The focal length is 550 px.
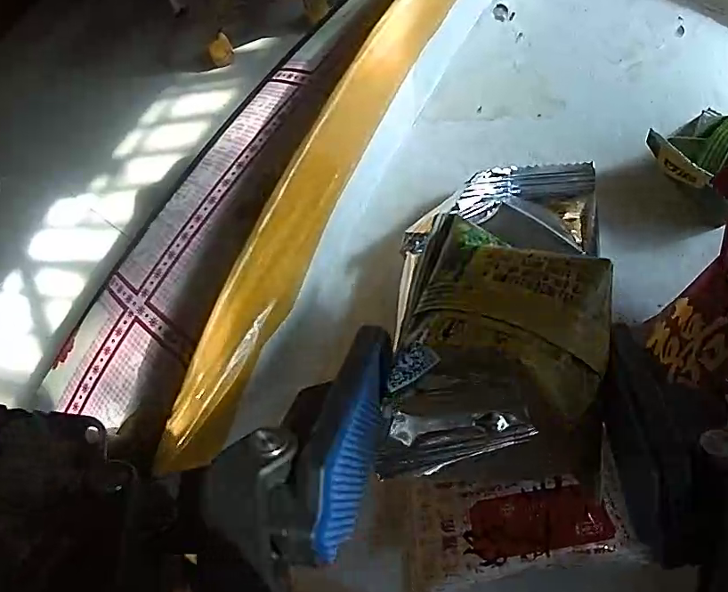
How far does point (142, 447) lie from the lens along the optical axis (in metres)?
0.18

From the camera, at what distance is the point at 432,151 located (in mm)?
200

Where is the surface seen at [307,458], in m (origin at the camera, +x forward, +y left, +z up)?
(0.083, 0.010, -0.025)

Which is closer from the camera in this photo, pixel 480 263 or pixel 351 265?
pixel 480 263

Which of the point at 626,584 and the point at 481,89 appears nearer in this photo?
the point at 626,584

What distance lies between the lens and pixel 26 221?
140.0cm

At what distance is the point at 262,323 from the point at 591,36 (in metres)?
0.18

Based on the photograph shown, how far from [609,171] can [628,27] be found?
0.08m

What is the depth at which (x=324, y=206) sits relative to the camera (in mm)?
174

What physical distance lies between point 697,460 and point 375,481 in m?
0.11

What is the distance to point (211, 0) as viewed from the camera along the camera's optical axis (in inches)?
52.28

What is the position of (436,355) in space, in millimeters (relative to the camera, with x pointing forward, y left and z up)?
(105, -14, -12)

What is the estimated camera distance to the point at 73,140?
1469mm

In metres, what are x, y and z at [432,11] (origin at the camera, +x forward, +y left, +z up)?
(0.187, -0.023, 0.108)

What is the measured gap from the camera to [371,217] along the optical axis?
0.641ft

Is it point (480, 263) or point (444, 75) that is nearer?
point (480, 263)

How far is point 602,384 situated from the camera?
0.10 metres

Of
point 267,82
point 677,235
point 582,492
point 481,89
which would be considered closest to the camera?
point 582,492

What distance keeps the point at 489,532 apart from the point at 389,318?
0.08 metres

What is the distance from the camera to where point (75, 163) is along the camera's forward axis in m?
1.42

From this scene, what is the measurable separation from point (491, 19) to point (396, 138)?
0.258 feet

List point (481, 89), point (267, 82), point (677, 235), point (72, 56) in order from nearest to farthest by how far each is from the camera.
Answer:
point (677, 235)
point (481, 89)
point (267, 82)
point (72, 56)

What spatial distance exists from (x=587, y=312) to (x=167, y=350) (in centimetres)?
15.0
